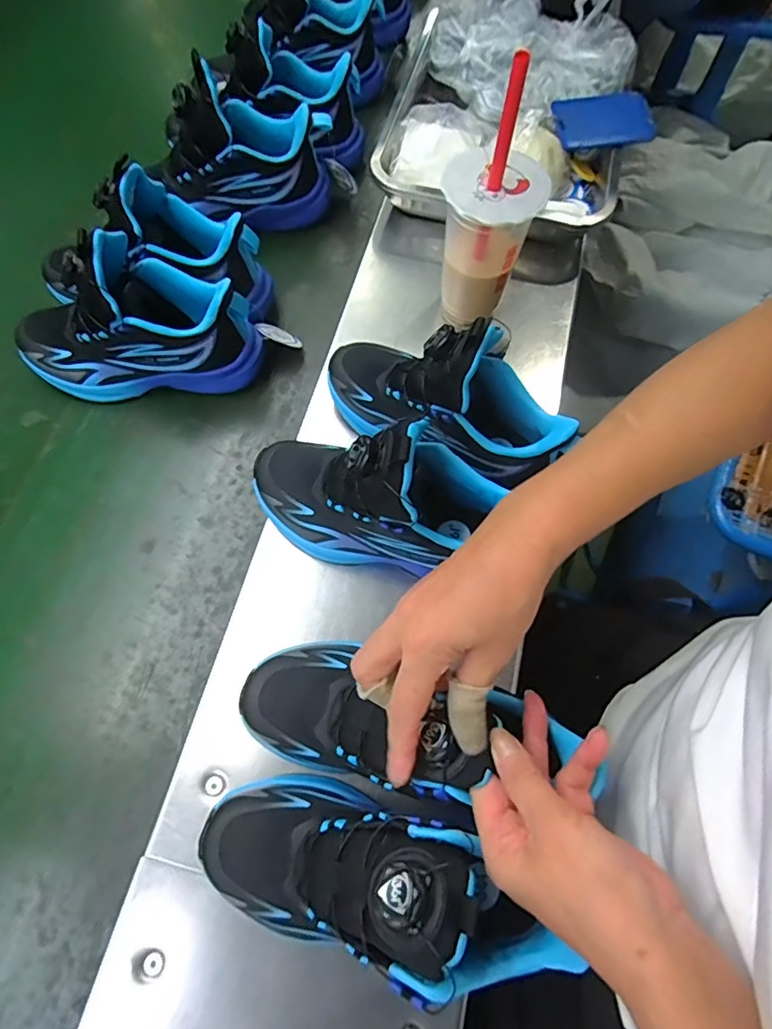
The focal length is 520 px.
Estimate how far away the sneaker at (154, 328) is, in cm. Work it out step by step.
Edges: (14, 339), (264, 339)
Actual span across the view: about 23.3 cm
Span in pixels = 264 - 14 = 250 px
Depth = focal length * actual span / span in pixels = 520 * 23.3 / 250 = 48.5 cm
